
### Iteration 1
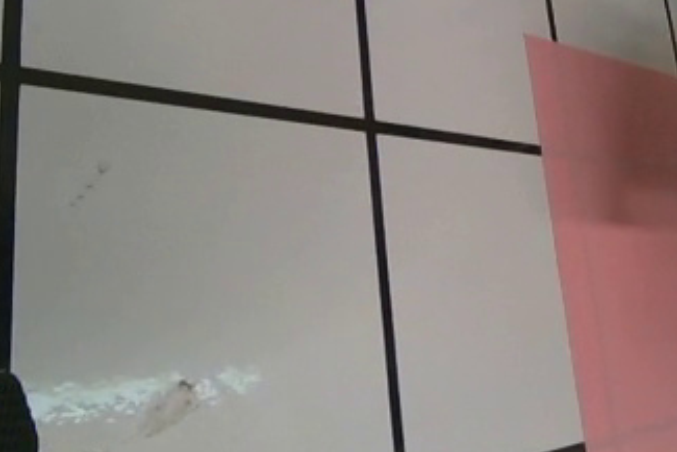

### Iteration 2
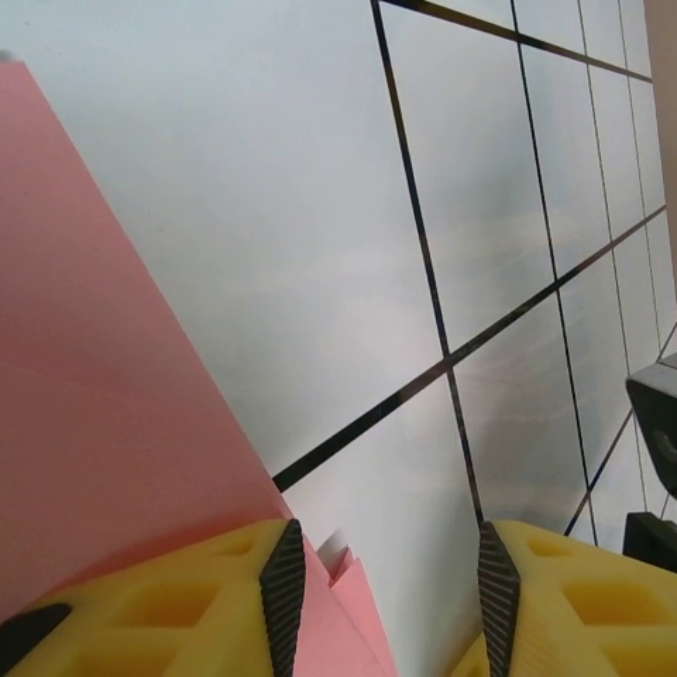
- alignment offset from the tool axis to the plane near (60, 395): Left: 4.6 centimetres, up: 3.1 centimetres
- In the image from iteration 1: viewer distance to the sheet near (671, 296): 33.0 centimetres
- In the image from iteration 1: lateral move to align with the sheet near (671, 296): Right: 10.0 centimetres
